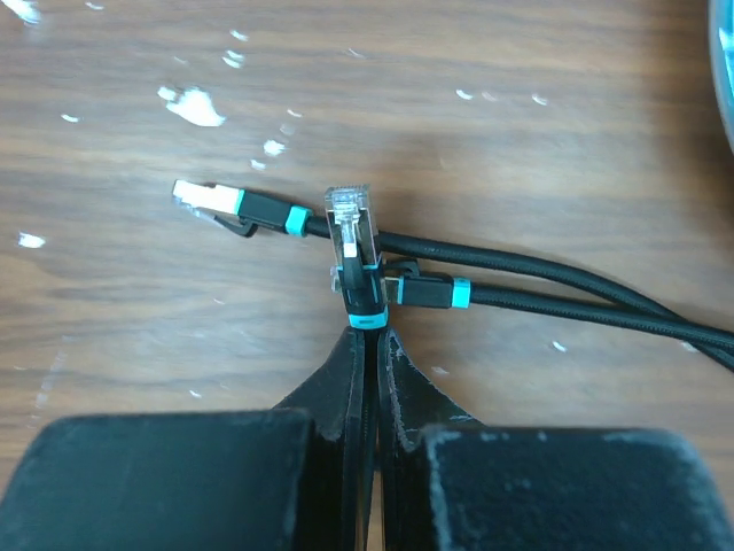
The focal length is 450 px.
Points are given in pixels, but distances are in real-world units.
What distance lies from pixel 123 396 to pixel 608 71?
0.200m

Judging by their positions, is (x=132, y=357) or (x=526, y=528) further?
(x=132, y=357)

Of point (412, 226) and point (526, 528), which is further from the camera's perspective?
point (412, 226)

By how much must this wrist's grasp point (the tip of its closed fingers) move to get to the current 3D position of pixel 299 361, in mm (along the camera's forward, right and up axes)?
(11, -26, -10)

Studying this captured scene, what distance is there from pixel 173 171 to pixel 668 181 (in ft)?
0.521

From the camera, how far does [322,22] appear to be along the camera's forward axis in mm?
137

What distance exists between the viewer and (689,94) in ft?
0.435

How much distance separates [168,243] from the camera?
0.511 ft

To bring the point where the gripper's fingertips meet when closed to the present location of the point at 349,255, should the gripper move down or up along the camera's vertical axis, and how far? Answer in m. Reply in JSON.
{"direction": "up", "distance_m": 0.025}

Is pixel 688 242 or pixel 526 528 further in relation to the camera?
pixel 688 242

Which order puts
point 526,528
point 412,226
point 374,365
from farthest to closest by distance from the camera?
point 412,226
point 374,365
point 526,528

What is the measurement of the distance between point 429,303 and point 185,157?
94 millimetres

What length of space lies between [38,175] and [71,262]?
3.2 cm

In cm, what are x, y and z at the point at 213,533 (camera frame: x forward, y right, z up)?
(2.9, -1.0, -1.6)

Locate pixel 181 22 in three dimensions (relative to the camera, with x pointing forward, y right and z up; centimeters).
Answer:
(14.1, -6.1, 8.2)

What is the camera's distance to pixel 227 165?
0.149m

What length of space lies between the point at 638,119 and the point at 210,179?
0.447 feet

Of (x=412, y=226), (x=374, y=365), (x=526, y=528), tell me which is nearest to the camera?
(x=526, y=528)

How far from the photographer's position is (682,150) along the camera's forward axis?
13.6 centimetres

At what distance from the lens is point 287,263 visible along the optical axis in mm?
154

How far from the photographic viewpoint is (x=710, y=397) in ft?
0.494

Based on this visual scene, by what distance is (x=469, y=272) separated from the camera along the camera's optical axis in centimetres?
14.9

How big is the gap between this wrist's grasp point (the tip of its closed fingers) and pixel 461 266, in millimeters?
38

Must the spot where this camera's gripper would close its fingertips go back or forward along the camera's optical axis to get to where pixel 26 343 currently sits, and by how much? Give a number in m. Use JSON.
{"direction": "forward", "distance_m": 0.019}

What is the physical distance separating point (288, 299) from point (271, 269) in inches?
0.46

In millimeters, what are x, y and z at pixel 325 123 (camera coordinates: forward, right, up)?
(143, -16, 51)

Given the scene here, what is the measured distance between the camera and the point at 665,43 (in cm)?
13.0
